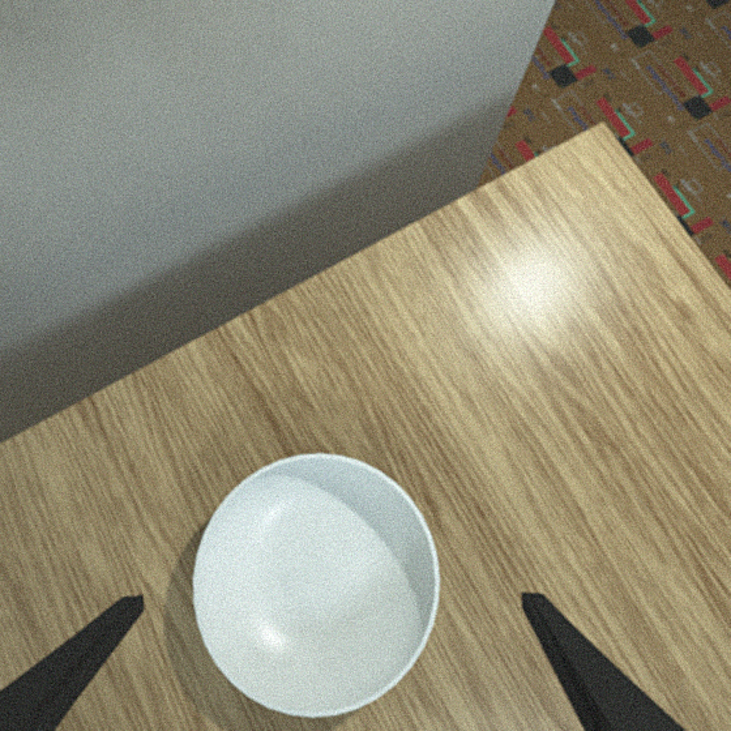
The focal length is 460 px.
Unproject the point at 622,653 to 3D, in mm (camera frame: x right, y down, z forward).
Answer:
(201, 226, 363)

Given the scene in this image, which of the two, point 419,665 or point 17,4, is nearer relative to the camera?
point 17,4

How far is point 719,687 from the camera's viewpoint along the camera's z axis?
359 mm

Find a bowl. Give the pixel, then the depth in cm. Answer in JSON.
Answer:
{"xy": [316, 585], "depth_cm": 36.8}

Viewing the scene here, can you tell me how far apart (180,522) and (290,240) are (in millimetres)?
364

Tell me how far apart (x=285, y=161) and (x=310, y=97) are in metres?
0.071

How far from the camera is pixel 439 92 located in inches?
18.81

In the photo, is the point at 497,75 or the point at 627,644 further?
the point at 497,75

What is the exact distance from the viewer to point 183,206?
43.1 centimetres

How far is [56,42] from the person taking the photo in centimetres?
25.7

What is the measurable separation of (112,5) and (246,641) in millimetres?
416

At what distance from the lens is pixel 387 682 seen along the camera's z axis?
0.320 m

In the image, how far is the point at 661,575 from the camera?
1.226 ft

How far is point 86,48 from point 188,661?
0.425m

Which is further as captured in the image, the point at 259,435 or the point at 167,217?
the point at 167,217

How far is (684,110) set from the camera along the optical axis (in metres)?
1.264

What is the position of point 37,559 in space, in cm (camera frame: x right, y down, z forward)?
(-26.6, 15.7, 37.5)

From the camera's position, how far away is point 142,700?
0.356m
